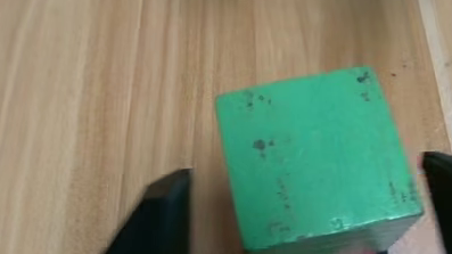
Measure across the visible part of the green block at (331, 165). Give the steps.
True size ~ 4.4 cm
Edge pixels: (231, 189), (402, 149)
Apparent size = sqrt((402 - 231)**2 + (189 - 149)**2) = 176 px
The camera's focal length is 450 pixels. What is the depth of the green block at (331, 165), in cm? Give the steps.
Depth = focal length * true size / apparent size = 450 * 4.4 / 176 = 11.3 cm
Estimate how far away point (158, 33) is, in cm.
22.4
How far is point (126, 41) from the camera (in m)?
0.223
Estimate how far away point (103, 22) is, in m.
0.229
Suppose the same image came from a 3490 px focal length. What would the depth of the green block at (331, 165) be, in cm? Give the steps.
Depth = focal length * true size / apparent size = 3490 * 4.4 / 176 = 87.3 cm
